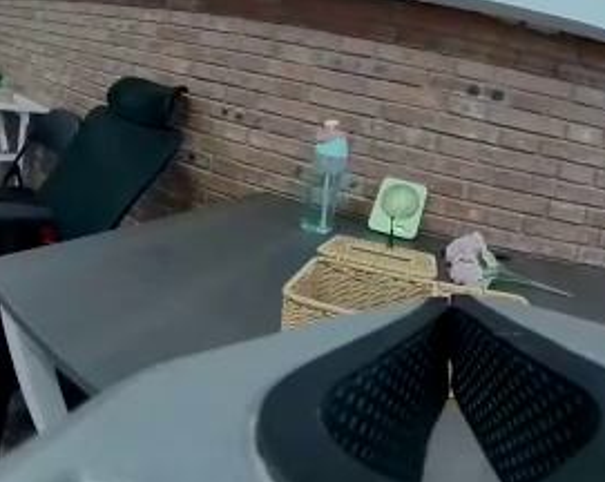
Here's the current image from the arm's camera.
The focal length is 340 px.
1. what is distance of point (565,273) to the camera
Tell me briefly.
Along the camera's viewing axis, point (565,273) is 72.8 cm out.
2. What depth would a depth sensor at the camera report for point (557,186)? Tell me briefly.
The z-distance from the camera to point (557,186) is 76.6 cm.
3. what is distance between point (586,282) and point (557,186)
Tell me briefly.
The straight-line distance between point (586,282) and point (557,186) is 29.3 cm.
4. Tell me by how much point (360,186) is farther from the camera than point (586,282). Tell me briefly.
Seen from the camera, point (360,186) lies further off than point (586,282) by about 35.2 cm.
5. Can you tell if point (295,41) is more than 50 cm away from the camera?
yep
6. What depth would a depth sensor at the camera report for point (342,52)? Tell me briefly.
The camera is separated from point (342,52) by 94.5 cm.
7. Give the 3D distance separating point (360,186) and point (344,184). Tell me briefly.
The distance of point (360,186) from point (344,184) is about 5.1 cm.
